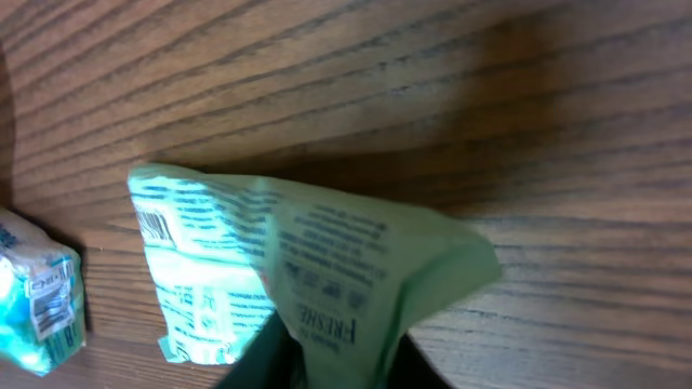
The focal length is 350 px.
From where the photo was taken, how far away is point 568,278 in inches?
3.93

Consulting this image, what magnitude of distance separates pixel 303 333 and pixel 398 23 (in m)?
0.075

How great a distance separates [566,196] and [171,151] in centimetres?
12.6

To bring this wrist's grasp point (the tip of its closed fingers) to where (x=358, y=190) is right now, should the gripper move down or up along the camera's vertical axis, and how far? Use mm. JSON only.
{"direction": "up", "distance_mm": 36}

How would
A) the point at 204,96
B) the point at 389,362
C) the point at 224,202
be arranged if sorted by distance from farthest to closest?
1. the point at 204,96
2. the point at 224,202
3. the point at 389,362

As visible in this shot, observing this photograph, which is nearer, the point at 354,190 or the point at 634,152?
the point at 634,152

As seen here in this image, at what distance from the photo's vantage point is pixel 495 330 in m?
0.114

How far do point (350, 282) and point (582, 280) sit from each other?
0.245 ft

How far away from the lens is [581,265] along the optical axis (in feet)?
0.319

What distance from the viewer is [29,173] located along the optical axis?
0.157m

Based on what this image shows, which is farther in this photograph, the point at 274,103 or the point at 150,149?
the point at 150,149

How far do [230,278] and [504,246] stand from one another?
80 millimetres

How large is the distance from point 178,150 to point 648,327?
0.157 metres

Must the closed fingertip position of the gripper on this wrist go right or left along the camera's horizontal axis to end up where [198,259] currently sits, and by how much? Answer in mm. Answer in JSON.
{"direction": "left", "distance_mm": 43}

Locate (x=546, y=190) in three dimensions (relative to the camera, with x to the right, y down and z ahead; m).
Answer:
(0.054, -0.001, 0.092)

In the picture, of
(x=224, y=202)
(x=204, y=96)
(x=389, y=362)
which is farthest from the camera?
(x=204, y=96)

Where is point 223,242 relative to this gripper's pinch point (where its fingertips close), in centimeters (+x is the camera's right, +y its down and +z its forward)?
(-3.3, -2.1, 0.4)

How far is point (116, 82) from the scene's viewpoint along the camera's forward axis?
12.2 centimetres

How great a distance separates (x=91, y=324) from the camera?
0.195m

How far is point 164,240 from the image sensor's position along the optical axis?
109mm

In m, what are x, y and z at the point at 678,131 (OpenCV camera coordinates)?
(0.076, -0.014, 0.079)

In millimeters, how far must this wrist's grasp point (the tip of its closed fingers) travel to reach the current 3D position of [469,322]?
48

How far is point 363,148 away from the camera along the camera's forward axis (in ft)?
0.339

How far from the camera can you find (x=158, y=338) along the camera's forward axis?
0.179 metres

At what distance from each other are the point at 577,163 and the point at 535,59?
2.8 cm

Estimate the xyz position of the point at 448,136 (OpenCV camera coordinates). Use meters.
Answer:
(0.028, -0.015, 0.095)

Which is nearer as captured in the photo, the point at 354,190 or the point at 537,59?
the point at 537,59
